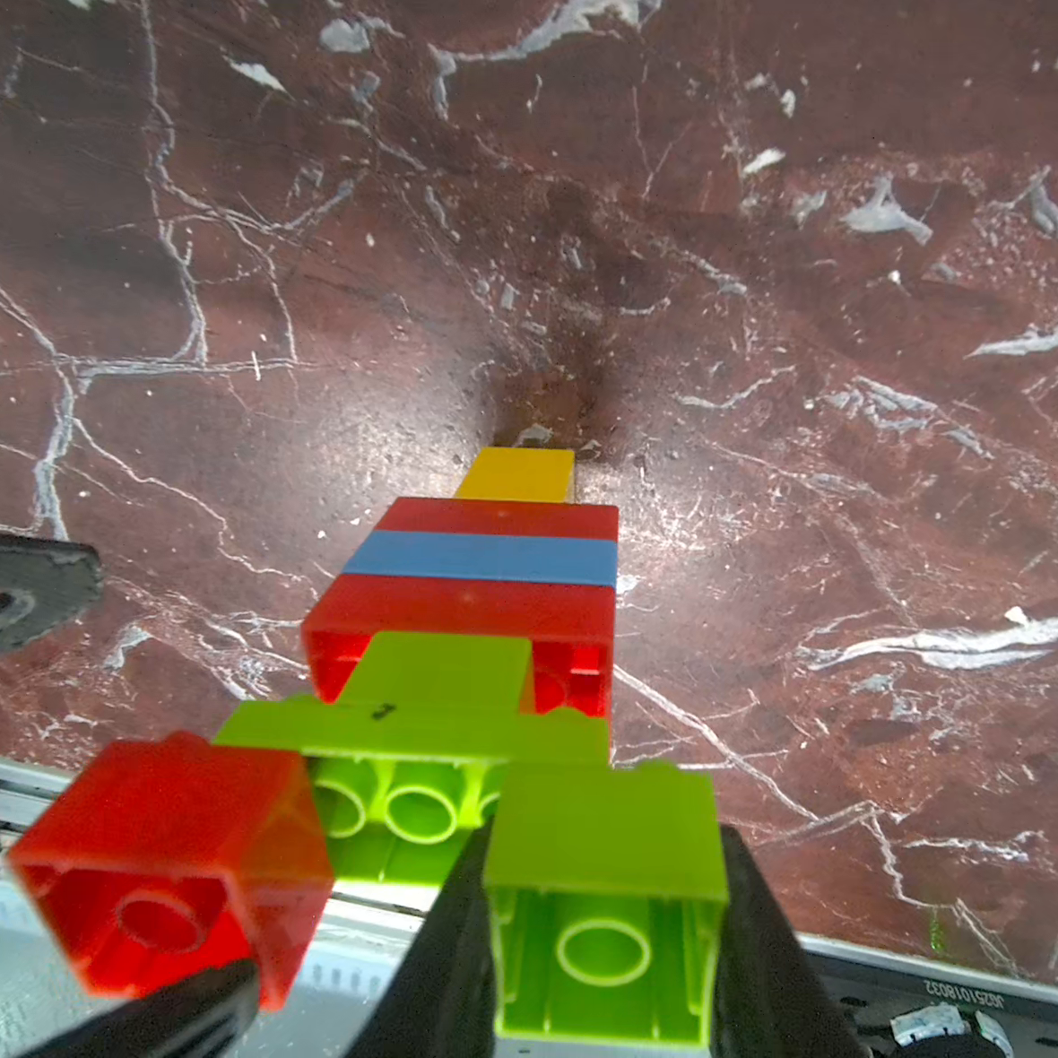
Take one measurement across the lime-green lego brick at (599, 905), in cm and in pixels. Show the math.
Physical span ~ 3.1 cm
Edges: (489, 905), (725, 905)
Span in the image = 725 - 489 = 236 px
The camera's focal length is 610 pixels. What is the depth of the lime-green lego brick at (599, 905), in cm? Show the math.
Depth = focal length * physical span / span in the image = 610 * 3.1 / 236 = 8.0 cm
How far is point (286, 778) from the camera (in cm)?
9.2
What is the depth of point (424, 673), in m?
0.112
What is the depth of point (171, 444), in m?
0.218
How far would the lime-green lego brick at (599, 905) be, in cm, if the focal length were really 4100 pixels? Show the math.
Depth = focal length * physical span / span in the image = 4100 * 3.1 / 236 = 53.9 cm
